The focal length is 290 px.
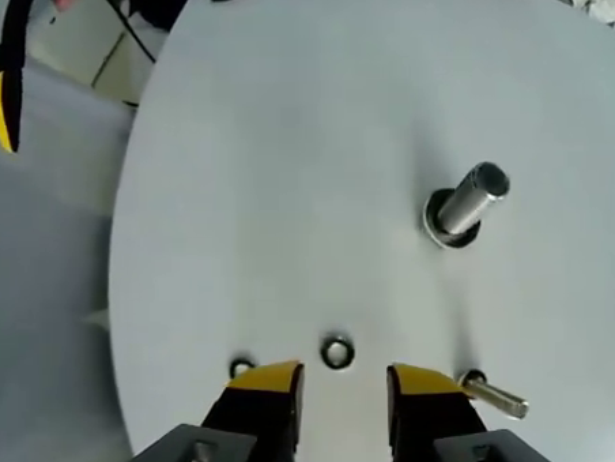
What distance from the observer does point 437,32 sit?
0.214 metres

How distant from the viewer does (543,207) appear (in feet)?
0.502

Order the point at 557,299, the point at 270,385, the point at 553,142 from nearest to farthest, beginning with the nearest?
1. the point at 270,385
2. the point at 557,299
3. the point at 553,142

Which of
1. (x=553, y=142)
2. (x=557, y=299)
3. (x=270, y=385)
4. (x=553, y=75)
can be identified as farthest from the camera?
(x=553, y=75)

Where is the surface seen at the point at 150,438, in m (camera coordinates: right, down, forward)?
(-0.117, 0.144, 0.143)

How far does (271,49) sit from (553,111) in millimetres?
267

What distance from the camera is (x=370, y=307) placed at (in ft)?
0.501

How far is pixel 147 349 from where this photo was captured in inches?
6.38

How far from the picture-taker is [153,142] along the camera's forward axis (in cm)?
21.2

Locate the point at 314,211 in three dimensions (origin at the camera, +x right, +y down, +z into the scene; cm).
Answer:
(0.4, -1.1, 17.4)

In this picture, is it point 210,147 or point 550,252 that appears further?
point 210,147

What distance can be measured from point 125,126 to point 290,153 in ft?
0.631

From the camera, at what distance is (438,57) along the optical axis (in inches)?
7.96

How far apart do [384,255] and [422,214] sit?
35 millimetres

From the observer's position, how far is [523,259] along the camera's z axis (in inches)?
5.74

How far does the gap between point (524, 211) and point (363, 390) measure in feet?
0.509

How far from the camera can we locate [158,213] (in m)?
0.190

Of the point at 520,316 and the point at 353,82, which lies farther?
the point at 353,82

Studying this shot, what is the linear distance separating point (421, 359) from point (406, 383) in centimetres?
6.8

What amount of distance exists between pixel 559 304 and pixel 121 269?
311 millimetres

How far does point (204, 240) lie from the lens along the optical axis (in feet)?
0.584

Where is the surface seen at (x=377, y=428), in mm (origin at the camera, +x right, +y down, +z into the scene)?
(37, 111, 131)

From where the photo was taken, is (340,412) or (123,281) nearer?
(340,412)
